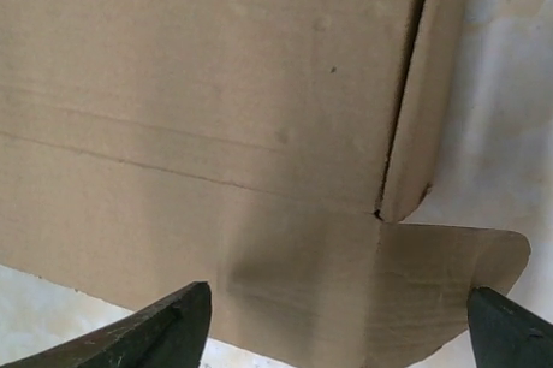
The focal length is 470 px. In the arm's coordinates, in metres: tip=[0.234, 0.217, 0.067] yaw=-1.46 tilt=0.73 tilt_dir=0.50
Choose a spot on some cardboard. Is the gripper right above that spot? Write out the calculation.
Cardboard: at (216, 113)
Going straight down, the gripper lands at: (334, 300)
Offset right in the picture ≈ -0.034 m
Offset up in the picture ≈ 0.057 m
Picture right, in the arm's axes = (cos(yaw), sin(yaw)) = (cos(-1.46), sin(-1.46)) = (0.111, -0.994)
Picture up, in the arm's axes = (-sin(yaw), cos(yaw)) = (0.994, 0.111)
Move = offset right * picture right + offset up * picture up = -0.034 * (0.111, -0.994) + 0.057 * (0.994, 0.111) = (0.053, 0.040) m
Target = tip + move = (0.234, 0.217) + (0.053, 0.040) = (0.287, 0.257) m
Distance to move = sqrt(0.053^2 + 0.040^2) = 0.066 m
Lined up (within 0.02 m)? 0.066 >= 0.02, so no
